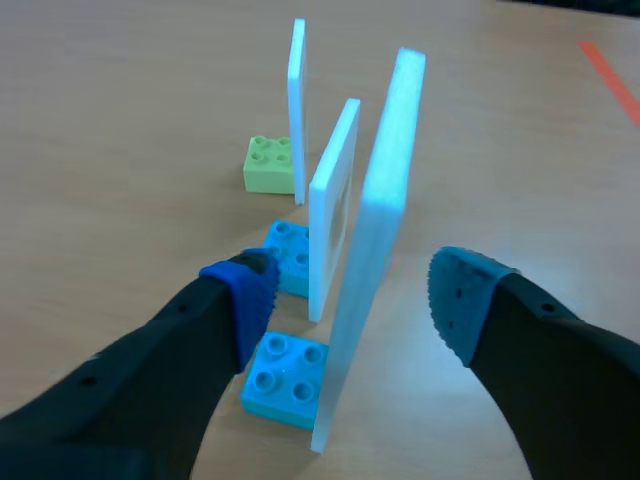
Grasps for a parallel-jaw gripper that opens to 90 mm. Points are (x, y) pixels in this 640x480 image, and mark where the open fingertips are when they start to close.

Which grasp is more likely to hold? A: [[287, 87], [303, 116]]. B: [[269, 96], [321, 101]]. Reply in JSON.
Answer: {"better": "B", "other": "too_narrow"}

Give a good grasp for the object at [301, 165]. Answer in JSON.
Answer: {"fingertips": [[268, 99], [321, 103]]}

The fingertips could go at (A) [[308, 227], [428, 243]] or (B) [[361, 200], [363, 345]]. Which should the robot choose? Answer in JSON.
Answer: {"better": "A", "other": "finger_hits_object"}

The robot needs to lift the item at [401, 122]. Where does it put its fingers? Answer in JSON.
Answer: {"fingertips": [[311, 214], [429, 240]]}

